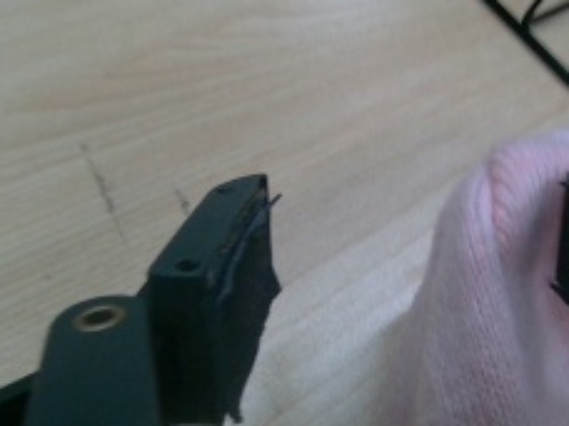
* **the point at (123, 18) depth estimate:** 221 mm
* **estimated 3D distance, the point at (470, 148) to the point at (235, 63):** 95 mm
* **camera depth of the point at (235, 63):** 210 mm
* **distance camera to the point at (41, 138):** 197 mm
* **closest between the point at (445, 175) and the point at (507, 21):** The point at (445, 175)
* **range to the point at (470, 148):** 191 mm
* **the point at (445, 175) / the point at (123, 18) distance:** 140 mm
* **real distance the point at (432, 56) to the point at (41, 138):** 148 mm
